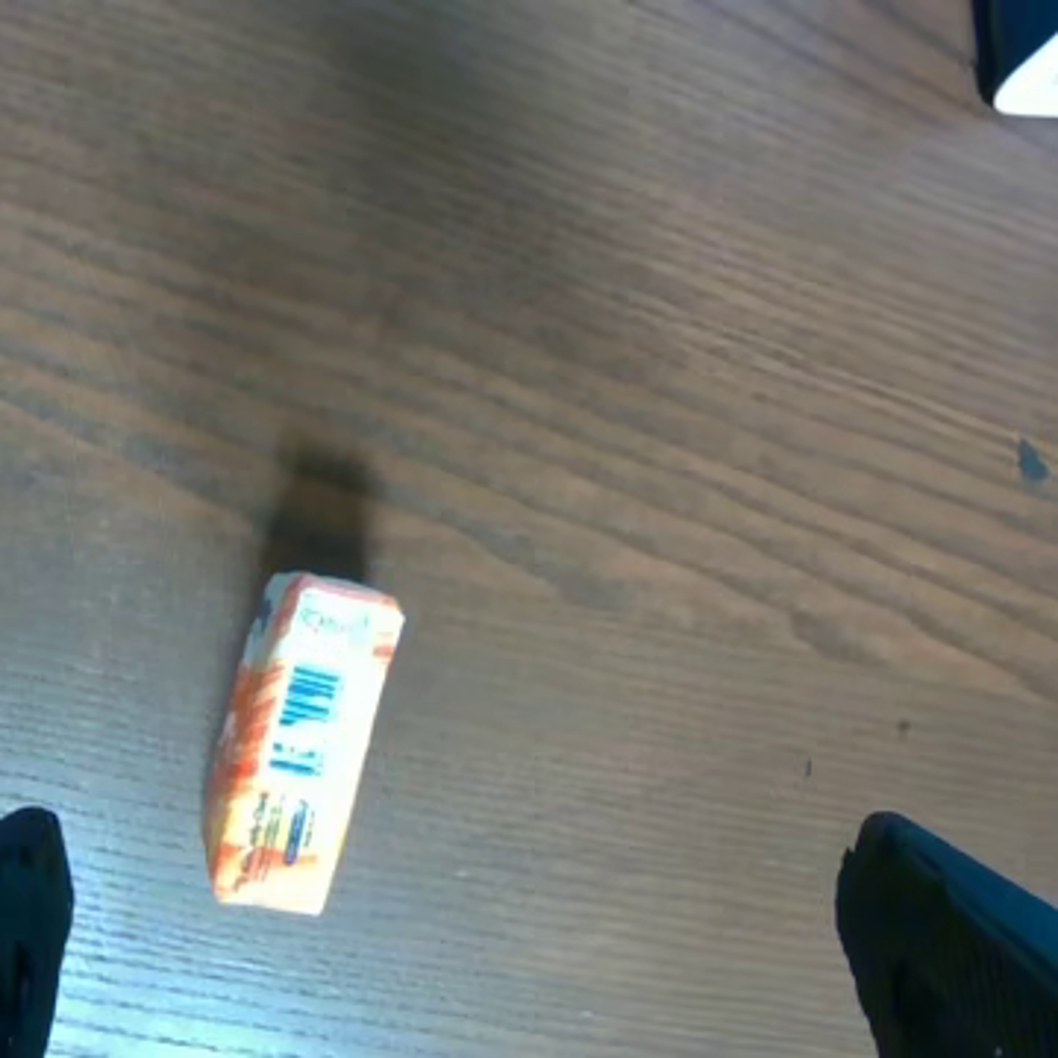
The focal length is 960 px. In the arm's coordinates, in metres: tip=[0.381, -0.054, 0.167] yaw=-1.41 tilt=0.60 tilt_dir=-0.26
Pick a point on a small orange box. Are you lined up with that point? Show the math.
Small orange box: pixel (327, 630)
Going straight down, the gripper lands at: (294, 722)
Gap right in the picture ≈ 0.007 m
Gap up in the picture ≈ 0.020 m
Picture right, in the arm's axes = (cos(yaw), sin(yaw)) = (cos(-1.41), sin(-1.41)) = (0.160, -0.987)
Picture up, in the arm's axes = (-sin(yaw), cos(yaw)) = (0.987, 0.160)
Move = gap right × picture right + gap up × picture up = 0.007 × (0.160, -0.987) + 0.020 × (0.987, 0.160) = (0.021, -0.004) m
New position = tip + move = (0.381, -0.054) + (0.021, -0.004) = (0.402, -0.058) m
Length of the move = √(0.021² + (-0.004)²) = 0.021 m
Lined up (within 0.02 m)? 0.021 ≥ 0.02, so no
